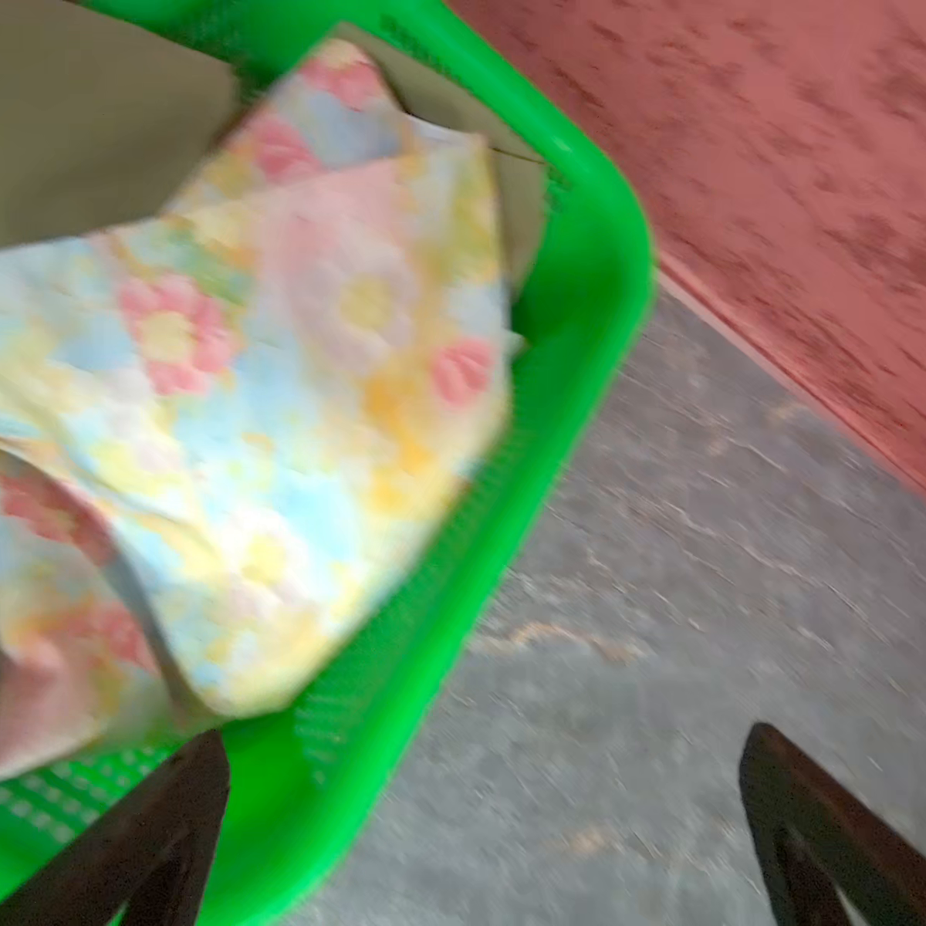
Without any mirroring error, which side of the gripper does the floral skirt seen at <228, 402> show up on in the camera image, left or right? left
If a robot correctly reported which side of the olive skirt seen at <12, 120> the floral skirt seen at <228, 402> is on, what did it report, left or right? right
